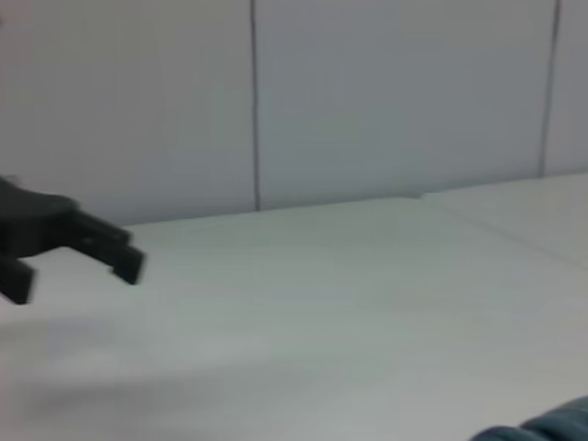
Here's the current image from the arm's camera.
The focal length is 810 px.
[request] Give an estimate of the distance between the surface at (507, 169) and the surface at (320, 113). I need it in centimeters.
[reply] 27.3 cm
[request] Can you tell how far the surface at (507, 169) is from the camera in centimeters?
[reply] 106.6 cm
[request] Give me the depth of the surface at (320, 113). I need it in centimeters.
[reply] 96.0 cm
